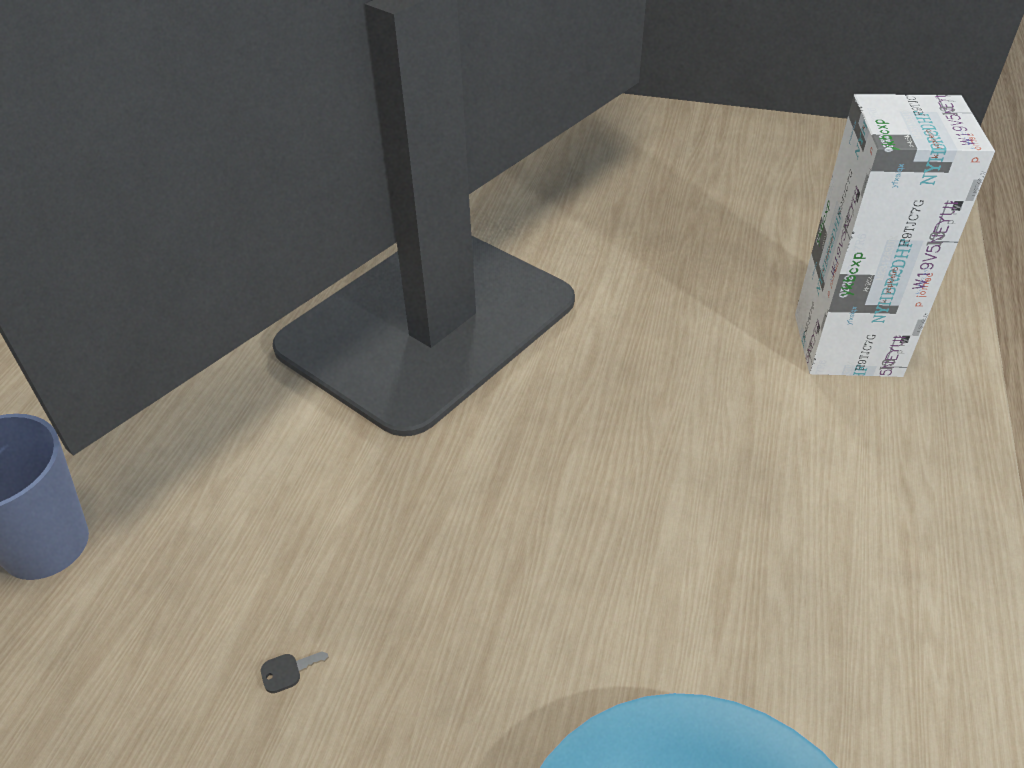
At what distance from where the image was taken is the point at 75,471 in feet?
2.146

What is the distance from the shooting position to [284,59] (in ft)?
1.708

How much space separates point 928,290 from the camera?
0.645 metres

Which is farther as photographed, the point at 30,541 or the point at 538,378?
the point at 538,378

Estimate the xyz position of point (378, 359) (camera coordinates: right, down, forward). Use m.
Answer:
(-0.106, -0.020, 0.718)

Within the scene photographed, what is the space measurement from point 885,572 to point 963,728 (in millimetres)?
104

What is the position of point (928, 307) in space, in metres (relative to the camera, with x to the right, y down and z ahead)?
(0.303, -0.056, 0.656)

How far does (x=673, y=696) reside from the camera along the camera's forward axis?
1.641ft

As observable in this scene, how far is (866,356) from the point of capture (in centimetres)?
69.3

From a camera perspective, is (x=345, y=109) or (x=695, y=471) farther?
(x=695, y=471)

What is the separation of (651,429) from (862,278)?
18.5 cm

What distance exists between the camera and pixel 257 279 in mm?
581

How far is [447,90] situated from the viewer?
1.975 ft

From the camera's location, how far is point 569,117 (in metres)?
0.781

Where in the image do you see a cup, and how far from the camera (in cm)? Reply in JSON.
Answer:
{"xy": [43, 508], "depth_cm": 54.9}

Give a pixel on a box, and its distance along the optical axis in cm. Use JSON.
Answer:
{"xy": [888, 230], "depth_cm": 61.1}

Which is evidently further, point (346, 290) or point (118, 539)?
point (346, 290)

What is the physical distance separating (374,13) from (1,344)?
44.5cm

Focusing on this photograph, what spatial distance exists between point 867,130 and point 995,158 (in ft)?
7.646
